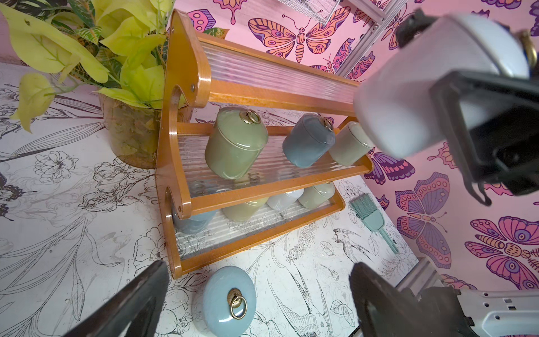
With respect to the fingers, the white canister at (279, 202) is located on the right.
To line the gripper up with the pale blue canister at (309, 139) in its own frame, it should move 85 mm right and 23 mm down.
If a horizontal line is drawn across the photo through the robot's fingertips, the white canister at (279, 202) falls above it.
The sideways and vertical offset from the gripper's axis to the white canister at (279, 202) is 45 mm right and 184 mm down.
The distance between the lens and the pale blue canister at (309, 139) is 327 mm.
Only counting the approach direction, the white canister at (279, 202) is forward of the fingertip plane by 293 mm.
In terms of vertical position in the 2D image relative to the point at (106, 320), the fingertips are further up.
